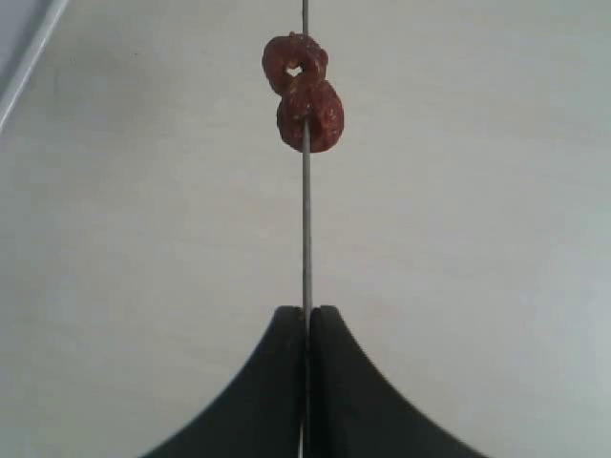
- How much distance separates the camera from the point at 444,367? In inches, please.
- 10.3 inches
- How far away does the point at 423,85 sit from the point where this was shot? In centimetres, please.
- 27.9 centimetres
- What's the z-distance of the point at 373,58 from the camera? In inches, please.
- 11.0 inches
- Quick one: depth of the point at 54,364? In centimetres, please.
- 25.1 centimetres
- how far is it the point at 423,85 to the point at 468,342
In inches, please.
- 5.9 inches
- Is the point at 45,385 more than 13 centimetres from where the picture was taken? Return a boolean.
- True
